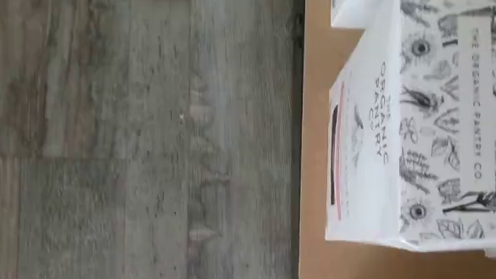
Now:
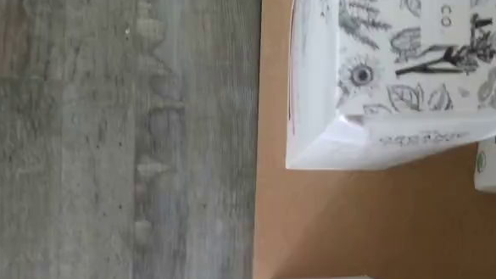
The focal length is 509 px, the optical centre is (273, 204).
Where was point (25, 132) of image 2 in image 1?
[93, 204]
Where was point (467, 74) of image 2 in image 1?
[494, 212]
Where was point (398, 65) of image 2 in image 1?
[444, 205]
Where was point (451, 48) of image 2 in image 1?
[482, 194]
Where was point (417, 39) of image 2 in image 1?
[457, 187]
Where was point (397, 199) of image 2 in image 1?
[420, 265]
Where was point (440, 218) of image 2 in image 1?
out of view
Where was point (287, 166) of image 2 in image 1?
[326, 238]
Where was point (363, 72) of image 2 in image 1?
[418, 209]
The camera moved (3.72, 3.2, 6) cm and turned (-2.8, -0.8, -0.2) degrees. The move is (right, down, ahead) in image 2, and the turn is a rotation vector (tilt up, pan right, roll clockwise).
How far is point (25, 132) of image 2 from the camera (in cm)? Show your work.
Same point in image 1: (93, 204)
Lens distortion: small
Corrected for the turn = (93, 204) rotated by (2.8, 0.8, 0.2) degrees = (101, 179)
Parallax in x = 101 − 25 = 76 px
Pixels from centre = 101 − 273 = -172 px
Depth = (focal length × move right − pixels from centre × move ahead) ÷ parallax = (509 × 3.72 − (-172) × 6) ÷ 76 = (1893.48 − (-1032)) ÷ 76 = 2925.48 ÷ 76 = 38.5 cm
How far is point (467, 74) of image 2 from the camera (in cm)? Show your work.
Same point in image 1: (494, 212)
Lens distortion: small
Corrected for the turn = (494, 212) rotated by (2.8, 0.8, 0.2) degrees = (503, 188)
Parallax in y = 188 − 74 = 114 px
Pixels from centre = 188 − 204 = -16 px
Depth = (focal length × move down − pixels from centre × move ahead) ÷ parallax = (509 × 3.2 − (-16) × 6) ÷ 114 = (1628.8 − (-96)) ÷ 114 = 1724.8 ÷ 114 = 15.1 cm
